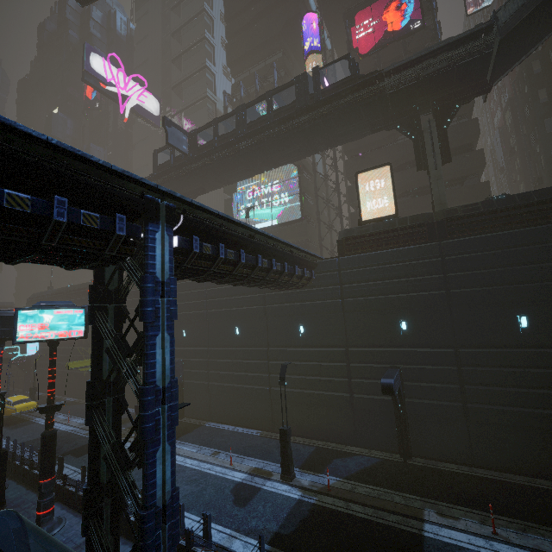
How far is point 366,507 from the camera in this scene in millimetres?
11836

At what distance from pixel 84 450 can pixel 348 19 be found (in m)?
48.1

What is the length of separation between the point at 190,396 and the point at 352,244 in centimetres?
1881

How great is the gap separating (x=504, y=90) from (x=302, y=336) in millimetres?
45382

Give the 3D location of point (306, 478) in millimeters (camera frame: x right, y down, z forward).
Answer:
(1574, 10397, 14188)

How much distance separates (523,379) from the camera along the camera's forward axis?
13.5m

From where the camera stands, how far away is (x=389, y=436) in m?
16.3

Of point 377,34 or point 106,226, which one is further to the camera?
point 377,34

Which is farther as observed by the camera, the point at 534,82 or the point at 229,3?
the point at 229,3

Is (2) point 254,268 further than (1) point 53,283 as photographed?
No

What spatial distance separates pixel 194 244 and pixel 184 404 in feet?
17.3

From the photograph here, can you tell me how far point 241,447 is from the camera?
17969 millimetres

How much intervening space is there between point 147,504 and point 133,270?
609cm

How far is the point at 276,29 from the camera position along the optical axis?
36625 mm

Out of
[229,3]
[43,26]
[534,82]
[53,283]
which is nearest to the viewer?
[534,82]

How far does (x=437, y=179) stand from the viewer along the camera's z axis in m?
18.8

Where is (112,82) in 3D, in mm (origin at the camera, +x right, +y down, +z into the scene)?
(-27407, -32469, 46281)

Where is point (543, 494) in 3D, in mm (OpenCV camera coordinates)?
(11545, 9426, 11898)

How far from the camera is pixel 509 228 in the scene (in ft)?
48.0

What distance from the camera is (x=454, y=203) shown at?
2481cm

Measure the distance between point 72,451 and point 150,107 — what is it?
2219 inches

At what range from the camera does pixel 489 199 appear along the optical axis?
51.4ft

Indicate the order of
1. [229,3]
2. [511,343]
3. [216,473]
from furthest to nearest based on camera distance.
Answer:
[229,3]
[216,473]
[511,343]
